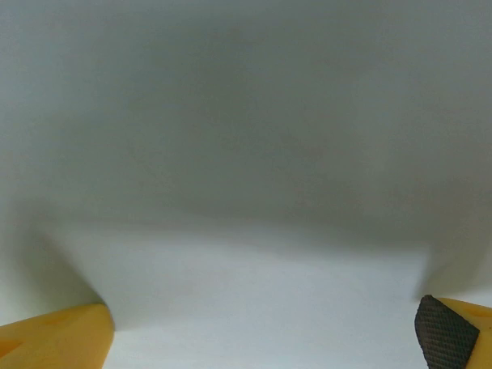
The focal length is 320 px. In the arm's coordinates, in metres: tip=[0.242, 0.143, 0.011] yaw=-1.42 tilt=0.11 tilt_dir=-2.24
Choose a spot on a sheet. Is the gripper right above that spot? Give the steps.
Sheet: at (259, 243)
Where the gripper would land: (264, 307)
Gap right in the image ≈ -0.001 m
Gap up in the image ≈ 0.025 m
Image right, in the arm's axes = (cos(yaw), sin(yaw)) = (cos(-1.42), sin(-1.42)) = (0.150, -0.989)
Image up, in the arm's axes = (-sin(yaw), cos(yaw)) = (0.989, 0.150)
Move = gap right * image right + gap up * image up = -0.001 * (0.150, -0.989) + 0.025 * (0.989, 0.150) = (0.025, 0.005) m
New position = tip + move = (0.242, 0.143) + (0.025, 0.005) = (0.267, 0.148) m
Distance to move = sqrt(0.025^2 + 0.005^2) = 0.025 m
Lined up (within 0.02 m)? 0.025 >= 0.02, so no
